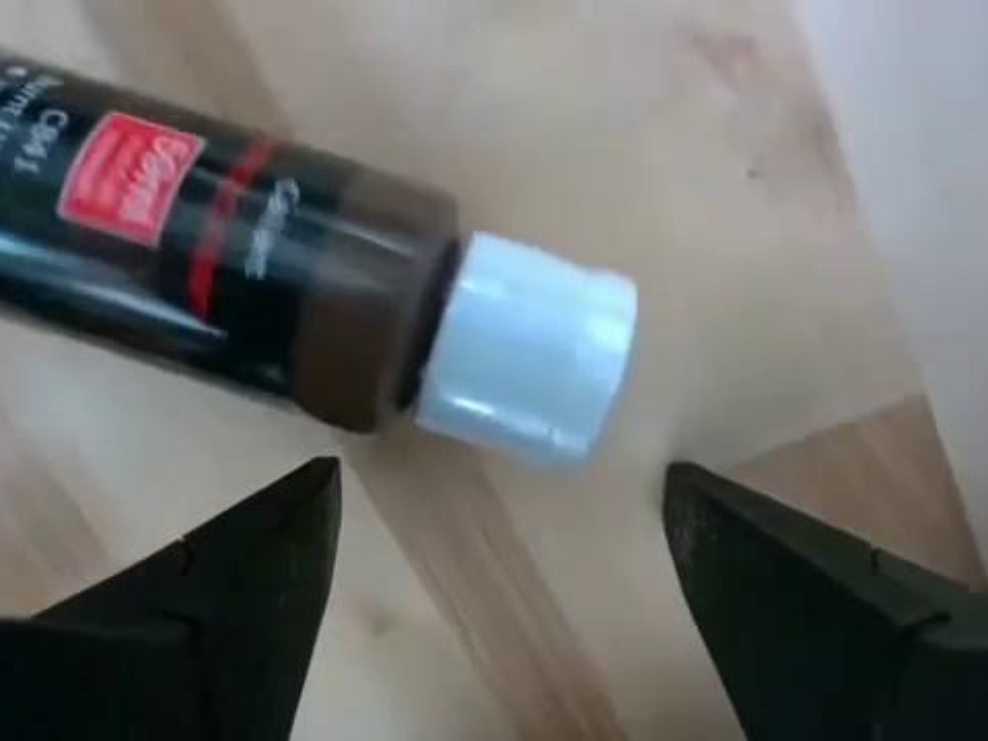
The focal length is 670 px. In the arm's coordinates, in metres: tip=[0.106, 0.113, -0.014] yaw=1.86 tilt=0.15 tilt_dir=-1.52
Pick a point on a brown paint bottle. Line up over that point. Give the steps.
Brown paint bottle: at (157, 206)
Going straight down, the gripper lands at: (513, 481)
Offset right in the image ≈ -0.042 m
Offset up in the image ≈ 0.046 m
Image right, in the arm's axes = (cos(yaw), sin(yaw)) = (cos(1.86), sin(1.86)) = (-0.285, 0.958)
Image up, in the arm's axes = (-sin(yaw), cos(yaw)) = (-0.958, -0.285)
Move = offset right × image right + offset up × image up = -0.042 × (-0.285, 0.958) + 0.046 × (-0.958, -0.285) = (-0.032, -0.053) m
Target = tip + move = (0.106, 0.113) + (-0.032, -0.053) = (0.074, 0.060) m
Distance to move = √((-0.032)² + (-0.053)²) = 0.062 m
Lined up to begin with (within 0.02 m)? 0.062 ≥ 0.02, so no
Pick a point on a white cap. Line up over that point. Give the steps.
White cap: at (523, 350)
Going straight down, the gripper lands at: (513, 481)
Offset right in the image ≈ 0.002 m
Offset up in the image ≈ 0.029 m
Image right, in the arm's axes = (cos(yaw), sin(yaw)) = (cos(1.86), sin(1.86)) = (-0.285, 0.958)
Image up, in the arm's axes = (-sin(yaw), cos(yaw)) = (-0.958, -0.285)
Move = offset right × image right + offset up × image up = 0.002 × (-0.285, 0.958) + 0.029 × (-0.958, -0.285) = (-0.028, -0.006) m
Target = tip + move = (0.106, 0.113) + (-0.028, -0.006) = (0.078, 0.107) m
Distance to move = √((-0.028)² + (-0.006)²) = 0.029 m
Lined up to begin with (within 0.02 m)? 0.029 ≥ 0.02, so no
